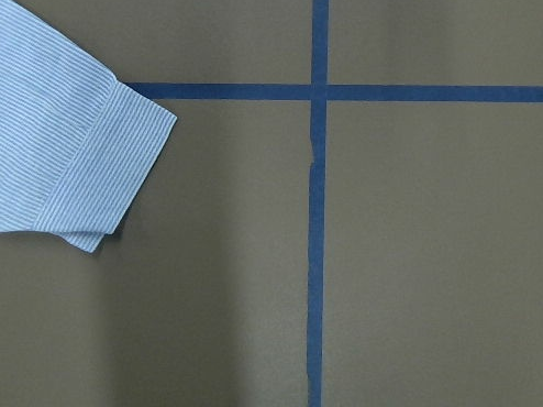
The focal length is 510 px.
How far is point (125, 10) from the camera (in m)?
0.316
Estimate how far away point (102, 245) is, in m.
0.326
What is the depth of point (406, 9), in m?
0.314
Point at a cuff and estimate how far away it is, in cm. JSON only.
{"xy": [87, 204], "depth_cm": 31.4}
